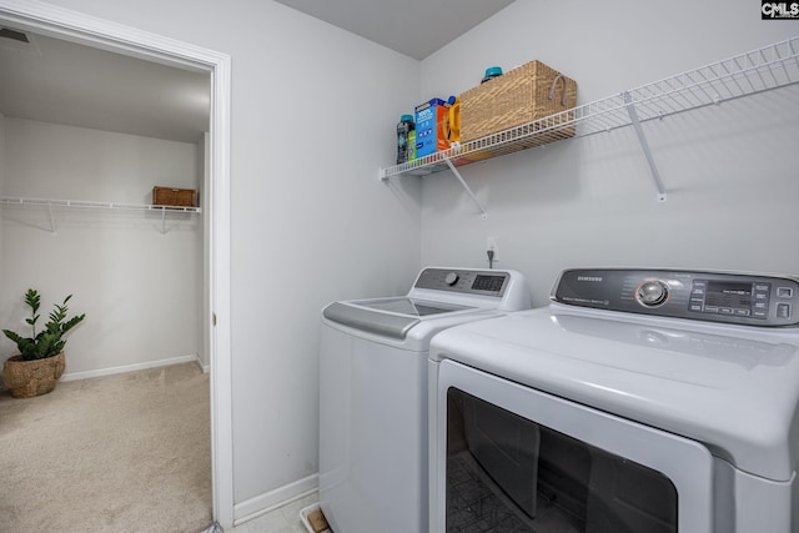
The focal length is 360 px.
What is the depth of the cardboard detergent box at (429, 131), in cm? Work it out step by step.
Edges: (432, 98), (431, 155)
True span ≈ 28.1 cm
Span in the image = √((432 - 431)² + (155 - 98)²) = 57 px
Depth = focal length × true span / span in the image = 360 × 28.1 / 57 = 177.5 cm
